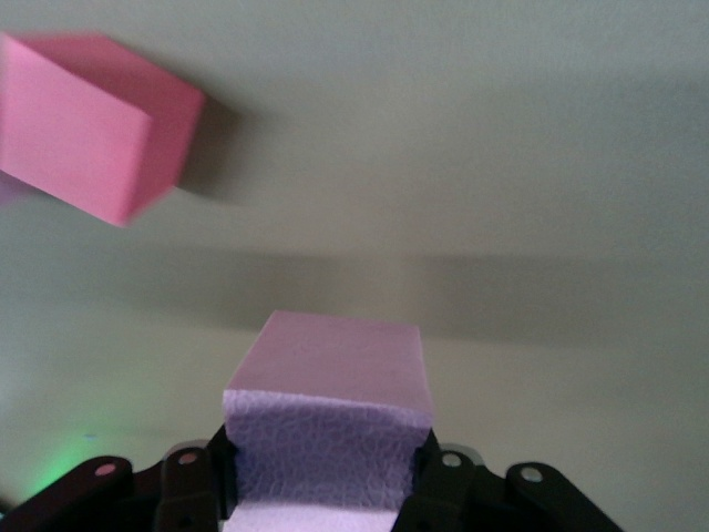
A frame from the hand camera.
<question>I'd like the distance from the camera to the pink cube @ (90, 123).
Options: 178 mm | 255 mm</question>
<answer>178 mm</answer>
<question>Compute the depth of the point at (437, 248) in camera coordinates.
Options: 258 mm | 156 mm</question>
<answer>258 mm</answer>
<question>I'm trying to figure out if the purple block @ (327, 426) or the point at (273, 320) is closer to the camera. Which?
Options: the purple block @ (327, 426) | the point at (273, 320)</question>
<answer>the purple block @ (327, 426)</answer>
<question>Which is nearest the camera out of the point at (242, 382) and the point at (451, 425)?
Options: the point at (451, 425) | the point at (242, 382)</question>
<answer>the point at (242, 382)</answer>
